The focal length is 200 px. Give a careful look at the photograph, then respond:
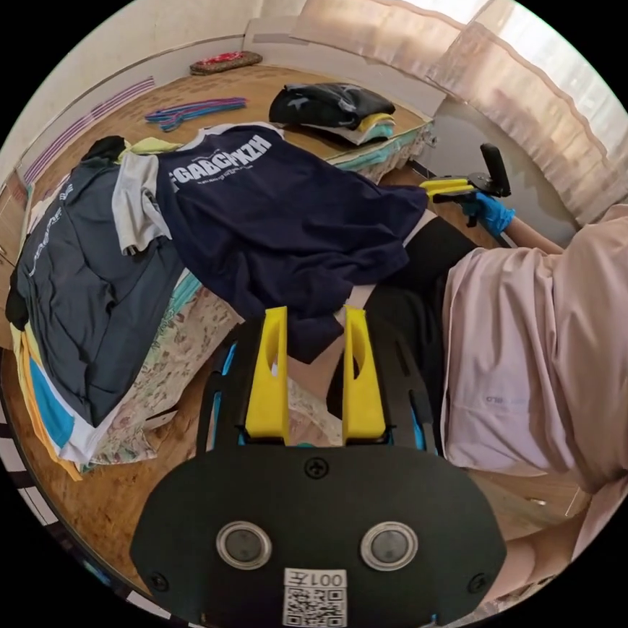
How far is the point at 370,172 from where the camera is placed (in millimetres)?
666

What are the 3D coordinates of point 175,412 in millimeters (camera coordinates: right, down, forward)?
(-625, 439, 731)

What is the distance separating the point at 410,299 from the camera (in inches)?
11.55

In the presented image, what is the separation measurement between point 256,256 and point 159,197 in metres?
0.219

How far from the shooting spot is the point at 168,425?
28.52 inches

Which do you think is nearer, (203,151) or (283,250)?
(283,250)

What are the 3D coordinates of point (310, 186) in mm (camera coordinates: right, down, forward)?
(-11, -282, 397)

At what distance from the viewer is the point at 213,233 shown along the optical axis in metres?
0.315

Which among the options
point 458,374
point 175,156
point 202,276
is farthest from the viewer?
point 175,156

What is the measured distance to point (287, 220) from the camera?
36.2cm

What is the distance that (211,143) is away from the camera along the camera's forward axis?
1.385ft

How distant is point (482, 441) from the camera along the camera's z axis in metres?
0.166

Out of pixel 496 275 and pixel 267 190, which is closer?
pixel 496 275

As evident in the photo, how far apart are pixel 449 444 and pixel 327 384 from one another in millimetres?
198

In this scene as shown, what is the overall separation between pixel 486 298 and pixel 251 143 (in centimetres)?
62.5

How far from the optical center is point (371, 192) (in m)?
0.373

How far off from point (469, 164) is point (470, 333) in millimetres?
1843

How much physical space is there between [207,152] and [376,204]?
1.514 ft

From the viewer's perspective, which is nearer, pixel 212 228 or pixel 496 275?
pixel 496 275

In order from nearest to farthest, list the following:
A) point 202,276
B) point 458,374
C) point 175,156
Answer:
point 458,374 < point 202,276 < point 175,156

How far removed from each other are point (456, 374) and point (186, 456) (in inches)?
42.73

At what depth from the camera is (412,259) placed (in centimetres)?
33.7

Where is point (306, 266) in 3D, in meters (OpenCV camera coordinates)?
(-0.013, -0.076, 0.319)
